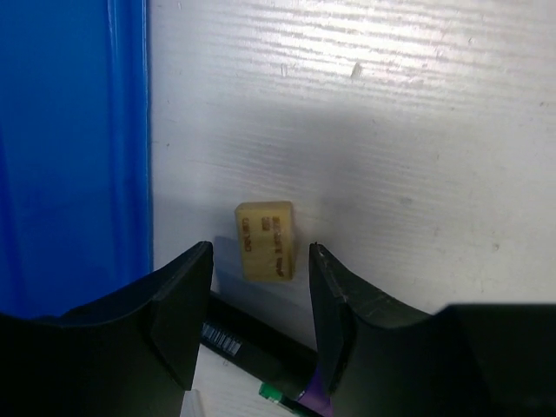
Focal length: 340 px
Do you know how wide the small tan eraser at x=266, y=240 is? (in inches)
0.9 in
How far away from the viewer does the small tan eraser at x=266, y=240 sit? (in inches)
5.6 in
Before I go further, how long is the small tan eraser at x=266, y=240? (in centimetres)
3.4 cm
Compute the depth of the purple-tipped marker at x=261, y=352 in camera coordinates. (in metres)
0.157 m
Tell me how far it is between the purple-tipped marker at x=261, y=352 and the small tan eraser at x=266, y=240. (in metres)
0.055 m
